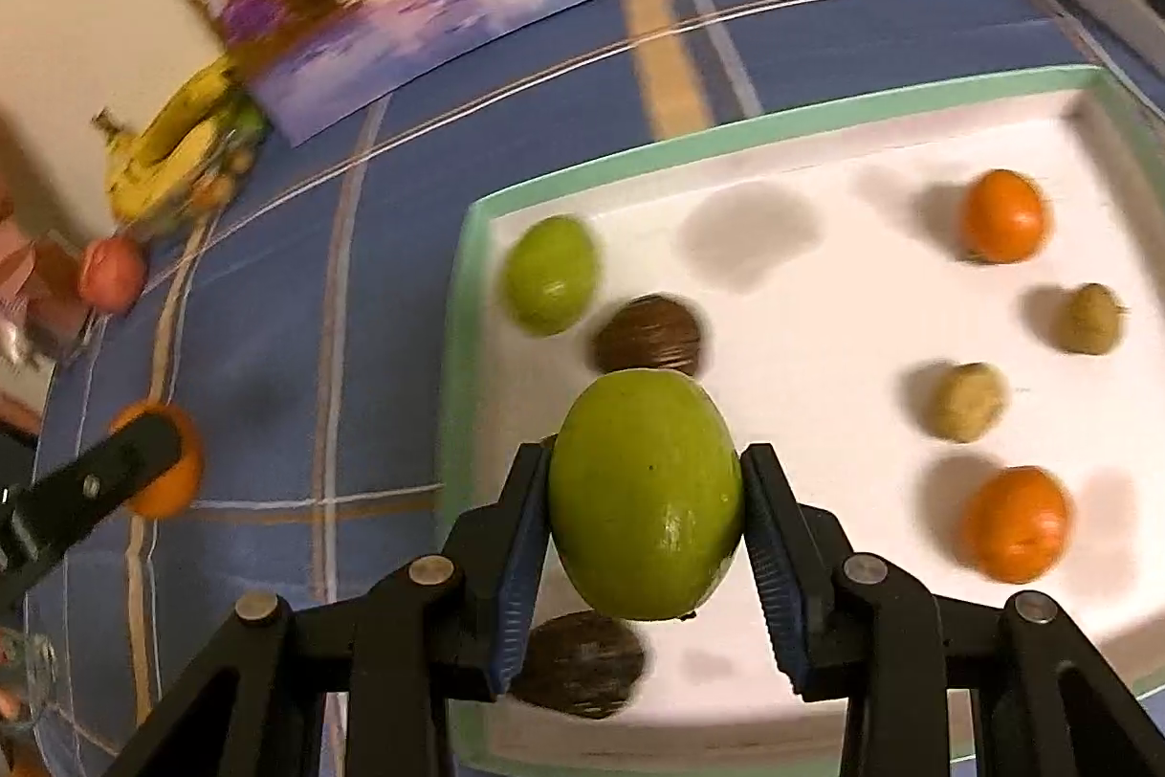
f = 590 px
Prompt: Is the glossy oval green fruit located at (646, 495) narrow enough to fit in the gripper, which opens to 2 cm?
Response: no

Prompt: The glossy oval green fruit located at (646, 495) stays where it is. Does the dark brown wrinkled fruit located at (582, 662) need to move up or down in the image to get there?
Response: up

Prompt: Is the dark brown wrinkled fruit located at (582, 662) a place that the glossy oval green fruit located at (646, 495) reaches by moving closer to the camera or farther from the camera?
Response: farther

